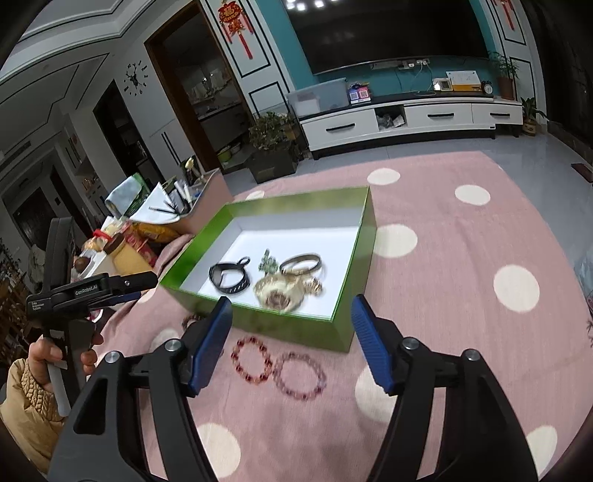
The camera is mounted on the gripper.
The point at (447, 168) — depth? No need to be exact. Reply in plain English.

Relative to the camera, the point at (447, 168) sits at a depth of 15 in.

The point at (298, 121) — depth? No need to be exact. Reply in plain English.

Relative to the camera, the point at (298, 121) sits at a depth of 71 in.

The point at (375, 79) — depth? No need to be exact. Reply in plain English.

Relative to the camera, the point at (375, 79) sits at a depth of 59 in.

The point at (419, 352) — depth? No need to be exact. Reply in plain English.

Relative to the camera, the point at (419, 352) sits at a depth of 3 in.

